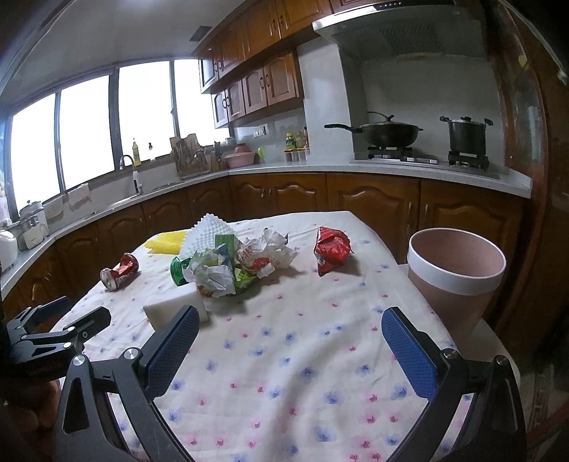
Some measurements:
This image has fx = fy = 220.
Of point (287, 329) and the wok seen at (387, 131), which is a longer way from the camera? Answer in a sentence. Looking at point (287, 329) and the wok seen at (387, 131), the one further back is the wok seen at (387, 131).
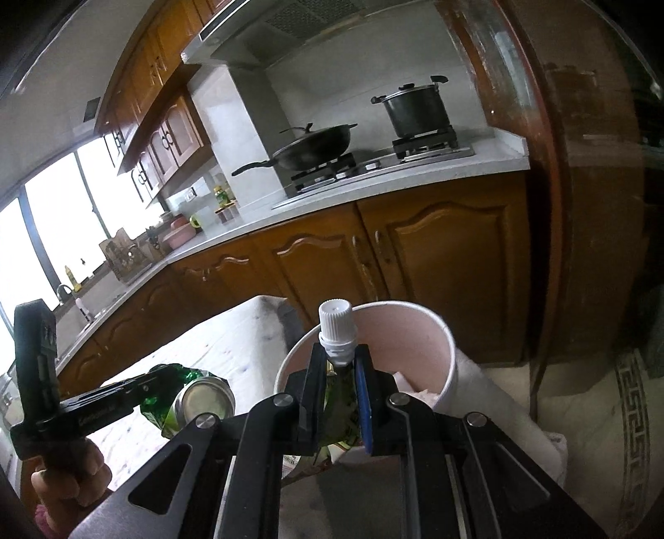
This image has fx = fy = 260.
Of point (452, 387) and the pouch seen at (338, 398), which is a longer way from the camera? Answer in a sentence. Looking at point (452, 387) and the pouch seen at (338, 398), the one further back is point (452, 387).
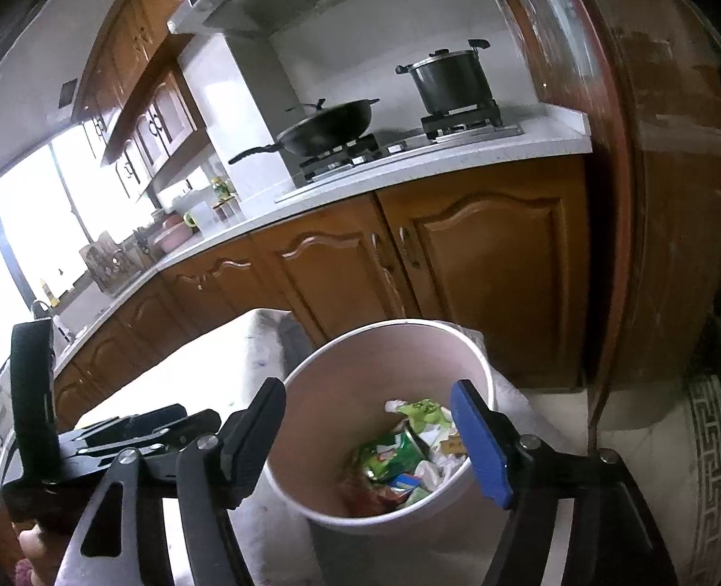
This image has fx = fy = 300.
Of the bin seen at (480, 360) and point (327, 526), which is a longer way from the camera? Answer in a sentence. Looking at the bin seen at (480, 360) and point (327, 526), the one further back is the bin seen at (480, 360).
